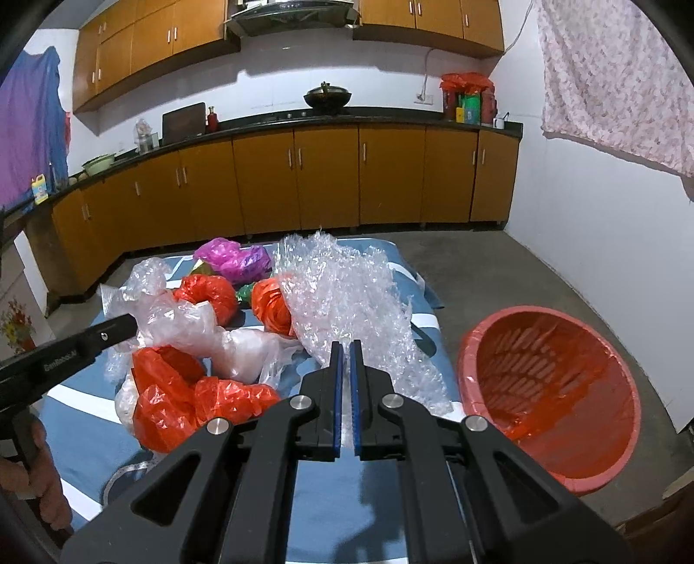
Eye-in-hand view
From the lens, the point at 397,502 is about 15cm away.
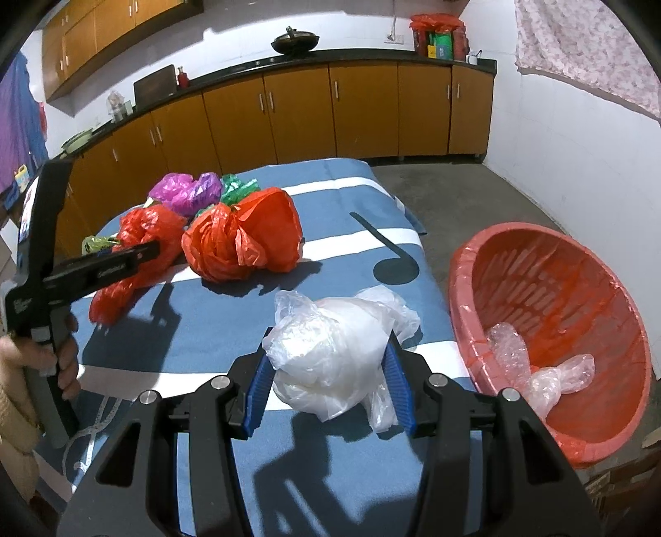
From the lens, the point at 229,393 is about 7cm away.
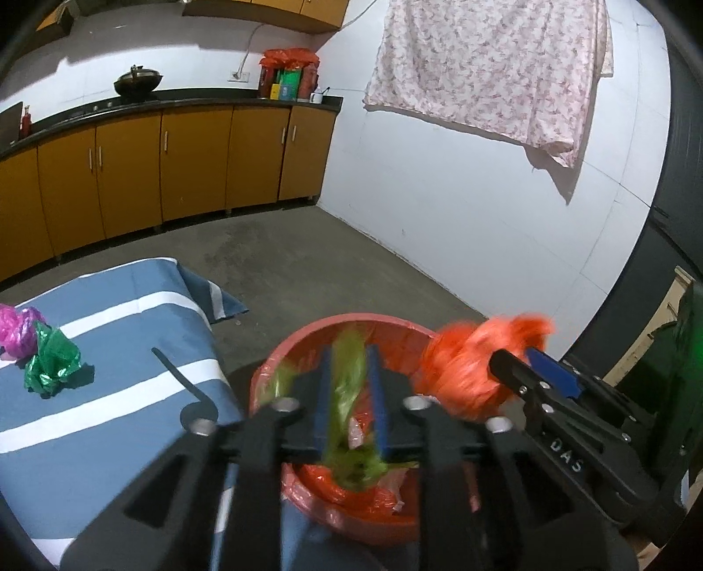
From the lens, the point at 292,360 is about 29cm away.
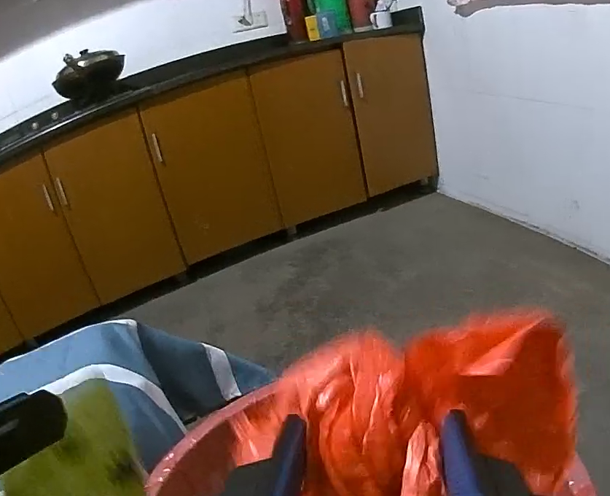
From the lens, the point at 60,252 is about 153cm away.
